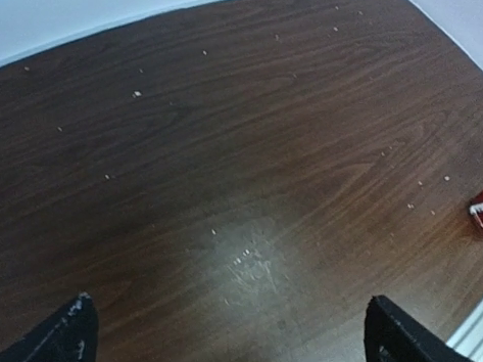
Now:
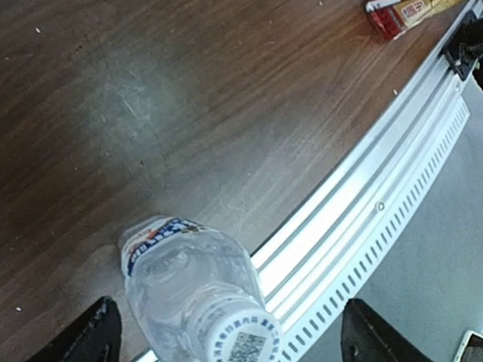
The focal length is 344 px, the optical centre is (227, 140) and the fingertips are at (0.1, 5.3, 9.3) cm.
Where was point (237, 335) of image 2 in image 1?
out of view
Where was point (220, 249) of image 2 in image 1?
out of view
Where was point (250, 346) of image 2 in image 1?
out of view
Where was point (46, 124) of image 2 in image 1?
[215, 307]
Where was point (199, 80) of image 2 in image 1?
[336, 284]
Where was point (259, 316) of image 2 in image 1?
out of view
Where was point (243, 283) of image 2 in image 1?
out of view
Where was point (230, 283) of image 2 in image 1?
out of view
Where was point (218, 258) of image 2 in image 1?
out of view
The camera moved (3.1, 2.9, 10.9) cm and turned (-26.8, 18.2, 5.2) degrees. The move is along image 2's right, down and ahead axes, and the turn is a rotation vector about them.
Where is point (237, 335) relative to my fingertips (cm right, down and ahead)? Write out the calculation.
Same point in image 1: out of view, so can't triangulate
Estimated depth ≈ 10.1 cm
Right of the camera ≈ 0.3 cm
Down from the camera ≈ 6.4 cm
From the fingertips = (right, down, depth) − fingertips = (0.3, 6.4, 10.1) − (0.1, 5.3, 9.3) = (0.2, 1.1, 0.8) cm
Between the fingers? maybe
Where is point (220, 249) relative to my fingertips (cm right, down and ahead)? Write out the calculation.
Same point in image 1: out of view, so can't triangulate
Estimated depth ≈ 15.1 cm
Right of the camera = (x − centre x) × depth / focal length = (220 − 227) × 15.1 / 344 = -0.3 cm
Down from the camera = (y − centre y) × depth / focal length = (249 − 140) × 15.1 / 344 = 4.8 cm
From the fingertips = (right, down, depth) − fingertips = (-0.3, 4.8, 15.1) − (0.1, 5.3, 9.3) = (-0.4, -0.5, 5.8) cm
Between the fingers? no
